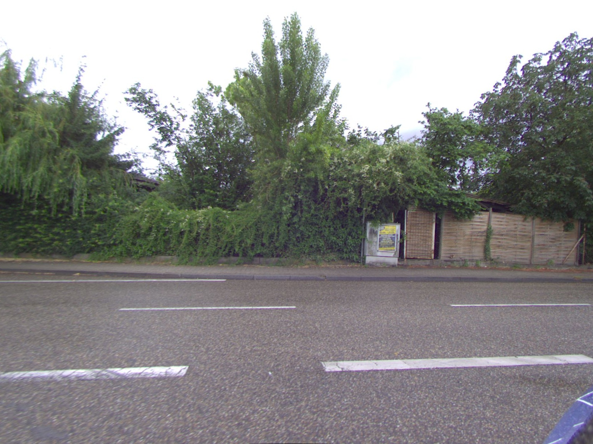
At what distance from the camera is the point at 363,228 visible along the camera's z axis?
12.4m

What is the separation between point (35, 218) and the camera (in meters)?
12.8

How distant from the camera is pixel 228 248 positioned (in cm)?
1217

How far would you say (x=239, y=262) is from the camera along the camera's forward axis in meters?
12.1

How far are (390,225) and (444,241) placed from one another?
239 cm

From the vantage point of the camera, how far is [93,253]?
12768mm

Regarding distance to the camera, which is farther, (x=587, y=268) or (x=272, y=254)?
(x=587, y=268)

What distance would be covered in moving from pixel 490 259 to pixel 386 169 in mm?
5598

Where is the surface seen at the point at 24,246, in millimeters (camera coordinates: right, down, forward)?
(-9518, 834, 12799)

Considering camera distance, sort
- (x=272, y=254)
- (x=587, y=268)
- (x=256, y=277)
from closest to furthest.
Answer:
1. (x=256, y=277)
2. (x=272, y=254)
3. (x=587, y=268)

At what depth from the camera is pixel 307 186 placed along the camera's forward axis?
11757 mm

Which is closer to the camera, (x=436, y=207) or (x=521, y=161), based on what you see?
(x=436, y=207)

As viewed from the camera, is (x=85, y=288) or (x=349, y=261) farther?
(x=349, y=261)

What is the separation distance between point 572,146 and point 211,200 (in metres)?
14.2

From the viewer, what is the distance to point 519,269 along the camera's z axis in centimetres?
1251

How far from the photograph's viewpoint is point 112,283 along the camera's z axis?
8932 millimetres

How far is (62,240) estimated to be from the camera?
12.7 metres

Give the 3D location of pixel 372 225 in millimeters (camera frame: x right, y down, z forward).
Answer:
(2532, 126, 12309)

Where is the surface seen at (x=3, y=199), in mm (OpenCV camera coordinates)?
(-9946, -741, 12392)

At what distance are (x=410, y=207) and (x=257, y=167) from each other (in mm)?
5476

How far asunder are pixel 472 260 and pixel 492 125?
211 inches

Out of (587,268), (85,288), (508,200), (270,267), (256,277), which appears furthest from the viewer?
(508,200)

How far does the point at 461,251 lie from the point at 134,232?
39.2 feet
